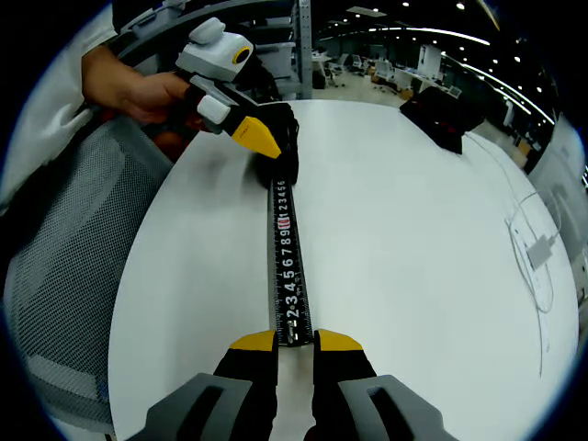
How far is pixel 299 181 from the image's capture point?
23.1 cm

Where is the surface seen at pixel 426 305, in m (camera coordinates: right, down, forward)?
(0.118, 0.064, 0.138)

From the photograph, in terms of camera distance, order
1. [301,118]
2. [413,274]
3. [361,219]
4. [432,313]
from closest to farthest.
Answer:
1. [432,313]
2. [413,274]
3. [361,219]
4. [301,118]

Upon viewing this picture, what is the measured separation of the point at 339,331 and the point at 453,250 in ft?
0.522

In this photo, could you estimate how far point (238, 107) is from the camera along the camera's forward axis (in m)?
0.167

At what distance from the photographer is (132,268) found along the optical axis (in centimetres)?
16.6

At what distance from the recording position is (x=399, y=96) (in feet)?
8.947

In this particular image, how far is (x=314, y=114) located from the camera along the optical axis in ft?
1.197

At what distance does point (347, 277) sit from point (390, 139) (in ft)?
0.939

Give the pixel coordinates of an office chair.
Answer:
(70, 275)

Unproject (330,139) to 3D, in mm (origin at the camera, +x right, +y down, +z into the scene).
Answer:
(57, -157, 291)

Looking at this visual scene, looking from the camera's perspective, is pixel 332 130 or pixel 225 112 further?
pixel 332 130

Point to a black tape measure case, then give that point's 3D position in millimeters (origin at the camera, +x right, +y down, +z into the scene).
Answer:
(280, 142), at (-17, -100, 196)

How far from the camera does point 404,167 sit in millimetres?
247

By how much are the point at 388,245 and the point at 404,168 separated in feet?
0.490

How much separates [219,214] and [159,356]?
0.163 metres

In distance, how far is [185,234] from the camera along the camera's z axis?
192mm

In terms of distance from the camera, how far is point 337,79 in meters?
3.187

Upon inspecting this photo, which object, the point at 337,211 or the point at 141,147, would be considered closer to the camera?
the point at 337,211
